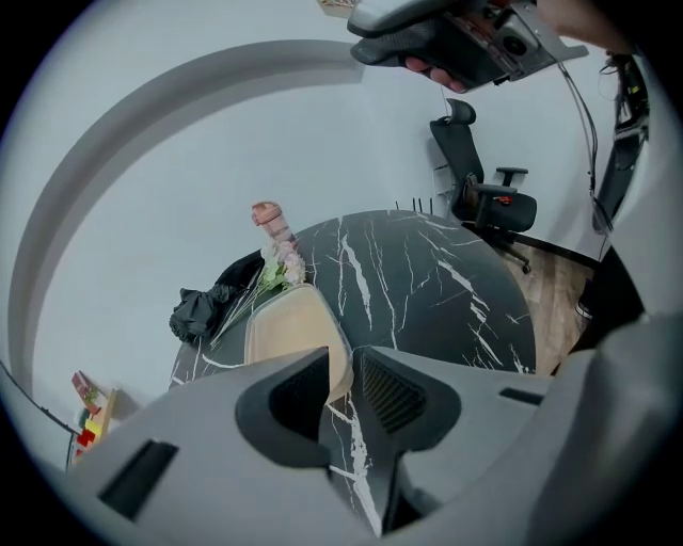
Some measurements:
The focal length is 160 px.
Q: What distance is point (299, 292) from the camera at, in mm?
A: approx. 243 mm
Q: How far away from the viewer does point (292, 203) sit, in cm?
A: approx. 63.2 cm
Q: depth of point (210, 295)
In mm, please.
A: approx. 368 mm
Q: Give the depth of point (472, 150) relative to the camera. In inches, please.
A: approx. 29.8 in
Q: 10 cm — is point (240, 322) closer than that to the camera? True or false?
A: false
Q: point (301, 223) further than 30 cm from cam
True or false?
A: true
